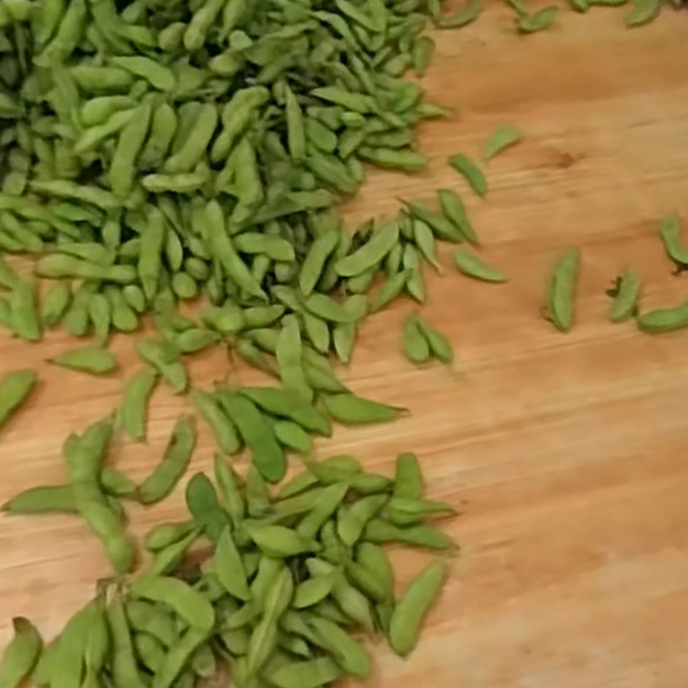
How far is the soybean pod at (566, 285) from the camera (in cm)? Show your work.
Edges: (569, 249), (560, 331)
Actual span ~ 4.5 cm
Span in the image = sqrt((569 - 560)**2 + (331 - 249)**2) = 82 px
Focal length ~ 810 px
Depth = focal length * actual span / span in the image = 810 * 4.5 / 82 = 44.5 cm
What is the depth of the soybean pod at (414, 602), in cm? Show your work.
Edges: (438, 559), (395, 652)
Actual span ~ 4.3 cm
Span in the image = sqrt((438 - 395)**2 + (652 - 559)**2) = 102 px
Depth = focal length * actual span / span in the image = 810 * 4.3 / 102 = 34.1 cm
